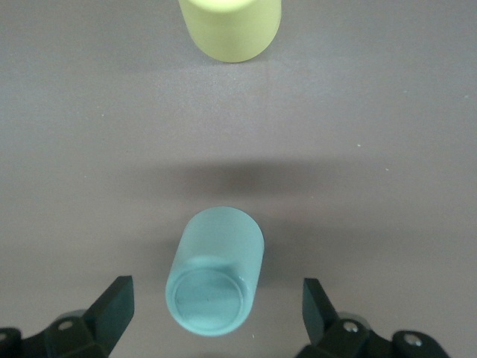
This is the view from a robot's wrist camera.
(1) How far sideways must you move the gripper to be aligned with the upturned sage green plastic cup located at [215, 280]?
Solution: 0.4 cm to the left, approximately.
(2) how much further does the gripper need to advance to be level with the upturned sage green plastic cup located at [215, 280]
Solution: Estimated 1.2 cm.
